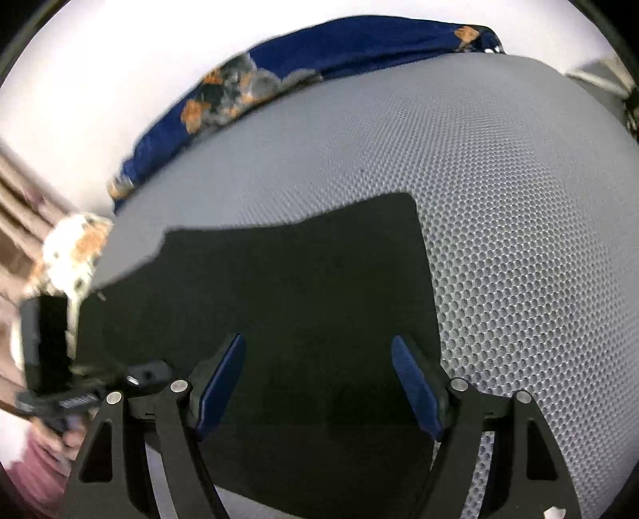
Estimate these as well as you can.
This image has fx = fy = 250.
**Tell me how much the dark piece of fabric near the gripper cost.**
I can't tell what the dark fabric cost from a photo.

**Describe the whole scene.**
A black gripper with blue pads on its fingertips is in front of a dark piece of fabric lying on a grey mesh-textured surface. A navy cloth with a floral print lies along the far edge of that surface, against a white background. At the left are another dark device, part of a person's hand and a pink sleeve.

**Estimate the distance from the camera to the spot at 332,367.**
129 millimetres.

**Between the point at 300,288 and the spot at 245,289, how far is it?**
47 millimetres.

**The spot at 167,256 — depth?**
246 millimetres.

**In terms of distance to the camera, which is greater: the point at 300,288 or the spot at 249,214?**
The spot at 249,214.

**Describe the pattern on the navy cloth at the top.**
It has a floral pattern with orange and greyish flowers on dark blue.

